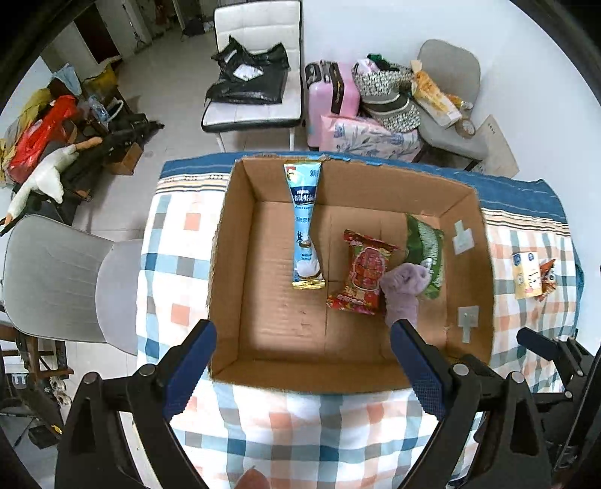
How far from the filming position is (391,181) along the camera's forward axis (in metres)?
0.281

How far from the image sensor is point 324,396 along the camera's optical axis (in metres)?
0.268

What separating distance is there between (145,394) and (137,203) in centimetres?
152.5

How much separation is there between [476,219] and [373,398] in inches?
11.61

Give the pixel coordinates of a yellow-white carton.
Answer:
(528,275)

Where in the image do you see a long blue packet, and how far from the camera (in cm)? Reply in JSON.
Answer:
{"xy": [305, 226], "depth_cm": 27.4}

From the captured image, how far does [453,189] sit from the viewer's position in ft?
0.893

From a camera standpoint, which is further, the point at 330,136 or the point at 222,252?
the point at 330,136

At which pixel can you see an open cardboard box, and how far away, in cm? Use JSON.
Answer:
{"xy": [233, 263], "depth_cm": 27.5}

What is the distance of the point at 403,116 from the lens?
0.814 metres

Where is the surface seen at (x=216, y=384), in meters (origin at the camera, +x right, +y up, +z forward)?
(-0.120, -0.179, 0.270)

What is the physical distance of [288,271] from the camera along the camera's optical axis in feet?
1.078

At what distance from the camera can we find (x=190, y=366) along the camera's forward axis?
0.077m

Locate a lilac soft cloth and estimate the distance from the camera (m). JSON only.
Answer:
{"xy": [403, 292], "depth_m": 0.258}

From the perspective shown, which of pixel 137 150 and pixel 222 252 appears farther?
pixel 137 150

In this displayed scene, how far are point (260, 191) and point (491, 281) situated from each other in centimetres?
34.8

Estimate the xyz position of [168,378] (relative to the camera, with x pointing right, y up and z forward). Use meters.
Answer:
(-0.047, -0.043, 0.063)

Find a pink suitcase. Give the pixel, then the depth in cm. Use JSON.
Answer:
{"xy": [332, 102], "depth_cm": 83.6}

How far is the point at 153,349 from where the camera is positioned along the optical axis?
0.298 metres

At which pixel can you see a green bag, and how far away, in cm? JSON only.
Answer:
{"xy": [426, 248], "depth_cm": 29.2}

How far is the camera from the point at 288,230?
0.344 metres

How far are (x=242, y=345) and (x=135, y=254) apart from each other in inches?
24.05

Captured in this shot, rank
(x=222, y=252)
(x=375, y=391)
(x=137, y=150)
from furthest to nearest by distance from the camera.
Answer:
(x=137, y=150)
(x=222, y=252)
(x=375, y=391)
